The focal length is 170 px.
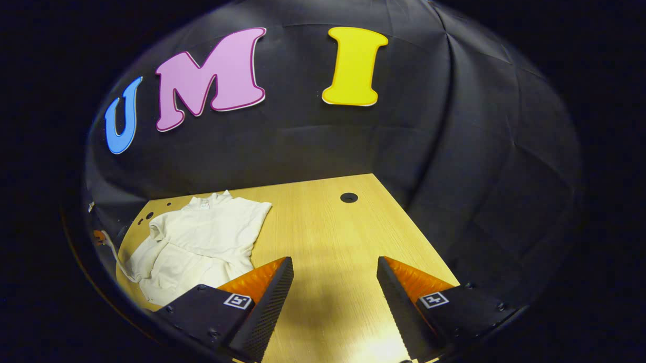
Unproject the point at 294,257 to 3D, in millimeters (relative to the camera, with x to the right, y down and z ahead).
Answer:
(-64, 190, 339)

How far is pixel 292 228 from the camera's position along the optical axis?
16.76 inches

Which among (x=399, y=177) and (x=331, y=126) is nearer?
(x=331, y=126)

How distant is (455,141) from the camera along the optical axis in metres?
0.45

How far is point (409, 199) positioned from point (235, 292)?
75.4 centimetres

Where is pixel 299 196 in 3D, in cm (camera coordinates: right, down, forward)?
(-7.7, 5.7, 56.0)

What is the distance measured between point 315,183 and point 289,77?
42.4 cm

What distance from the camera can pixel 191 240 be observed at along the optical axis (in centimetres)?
35.1

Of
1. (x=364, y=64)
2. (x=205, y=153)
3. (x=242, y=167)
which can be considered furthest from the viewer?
(x=242, y=167)

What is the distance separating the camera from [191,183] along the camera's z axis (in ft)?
1.75

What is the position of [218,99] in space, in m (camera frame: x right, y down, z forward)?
(-0.289, -0.260, 0.351)

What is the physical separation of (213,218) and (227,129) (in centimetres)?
31.1

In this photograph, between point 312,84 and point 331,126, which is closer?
point 312,84

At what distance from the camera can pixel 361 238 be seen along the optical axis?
1.251 feet

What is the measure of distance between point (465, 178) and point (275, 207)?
679mm

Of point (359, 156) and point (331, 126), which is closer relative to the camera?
point (331, 126)

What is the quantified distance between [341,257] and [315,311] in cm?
14.8

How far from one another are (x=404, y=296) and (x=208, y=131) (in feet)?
1.90

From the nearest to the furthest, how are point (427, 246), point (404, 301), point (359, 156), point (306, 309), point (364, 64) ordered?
point (404, 301), point (306, 309), point (427, 246), point (364, 64), point (359, 156)

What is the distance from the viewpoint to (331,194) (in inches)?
22.22

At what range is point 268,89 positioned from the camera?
1.255 feet

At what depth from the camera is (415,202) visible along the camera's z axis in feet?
2.13

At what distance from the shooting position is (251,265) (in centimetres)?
30.8
